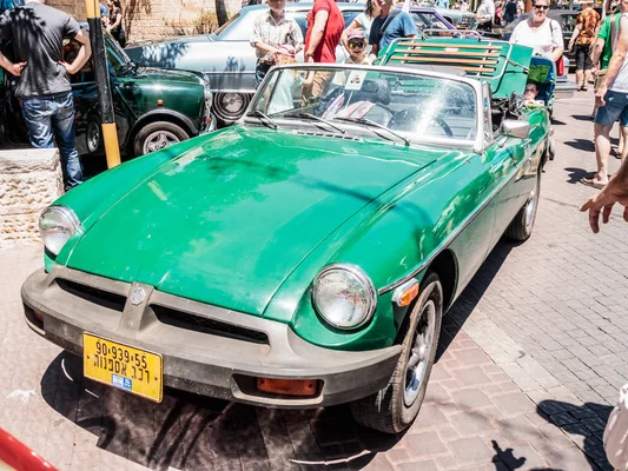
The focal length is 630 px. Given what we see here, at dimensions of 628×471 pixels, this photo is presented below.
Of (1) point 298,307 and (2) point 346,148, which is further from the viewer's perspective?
(2) point 346,148

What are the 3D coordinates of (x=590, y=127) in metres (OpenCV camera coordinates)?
(4.66, -1.81, 10.67)

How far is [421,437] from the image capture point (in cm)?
313

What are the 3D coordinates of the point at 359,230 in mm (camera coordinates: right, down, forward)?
(208, -24, 2860)

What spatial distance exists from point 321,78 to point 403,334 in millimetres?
2182

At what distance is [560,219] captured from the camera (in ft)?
20.9

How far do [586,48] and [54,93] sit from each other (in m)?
11.5

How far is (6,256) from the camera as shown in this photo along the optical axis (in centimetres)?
507

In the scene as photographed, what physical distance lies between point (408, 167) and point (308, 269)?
1197 mm

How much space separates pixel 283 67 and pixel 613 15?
504 cm

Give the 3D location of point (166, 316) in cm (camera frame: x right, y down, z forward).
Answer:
(-64, 35, 274)

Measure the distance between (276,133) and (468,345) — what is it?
72.9 inches

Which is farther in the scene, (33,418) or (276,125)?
(276,125)

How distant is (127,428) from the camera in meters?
3.11

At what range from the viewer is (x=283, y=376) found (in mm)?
2424

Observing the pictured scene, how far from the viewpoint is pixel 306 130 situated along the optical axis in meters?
4.18

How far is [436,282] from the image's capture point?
3136 millimetres

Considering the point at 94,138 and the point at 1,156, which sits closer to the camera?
the point at 1,156

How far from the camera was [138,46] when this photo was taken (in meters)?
9.52

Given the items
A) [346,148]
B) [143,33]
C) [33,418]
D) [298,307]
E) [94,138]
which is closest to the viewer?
[298,307]

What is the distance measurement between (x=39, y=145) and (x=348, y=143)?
333 cm

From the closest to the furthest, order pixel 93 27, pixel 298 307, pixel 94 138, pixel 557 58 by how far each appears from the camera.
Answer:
pixel 298 307 < pixel 93 27 < pixel 94 138 < pixel 557 58

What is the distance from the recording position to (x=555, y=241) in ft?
19.0
